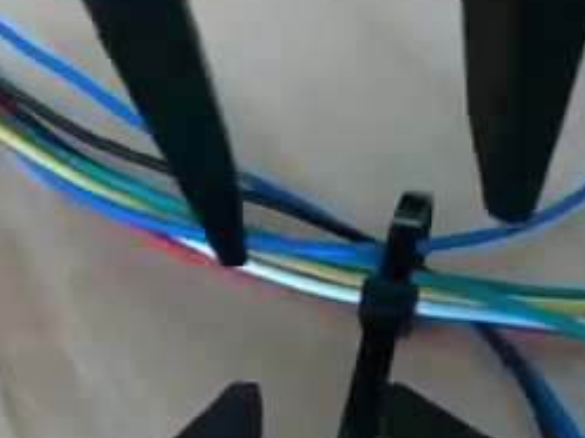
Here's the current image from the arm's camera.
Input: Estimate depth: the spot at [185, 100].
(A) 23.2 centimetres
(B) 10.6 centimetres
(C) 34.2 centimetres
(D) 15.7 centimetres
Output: B
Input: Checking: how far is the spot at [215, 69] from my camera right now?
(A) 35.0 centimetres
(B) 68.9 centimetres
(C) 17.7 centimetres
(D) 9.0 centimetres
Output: C
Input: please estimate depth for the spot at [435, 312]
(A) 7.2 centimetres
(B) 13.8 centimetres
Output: B
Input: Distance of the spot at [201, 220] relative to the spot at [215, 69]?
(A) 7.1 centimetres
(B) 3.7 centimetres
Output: A
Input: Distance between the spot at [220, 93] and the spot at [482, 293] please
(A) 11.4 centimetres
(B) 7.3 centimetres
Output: B
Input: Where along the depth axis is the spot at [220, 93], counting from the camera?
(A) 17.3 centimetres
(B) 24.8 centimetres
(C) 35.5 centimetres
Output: A
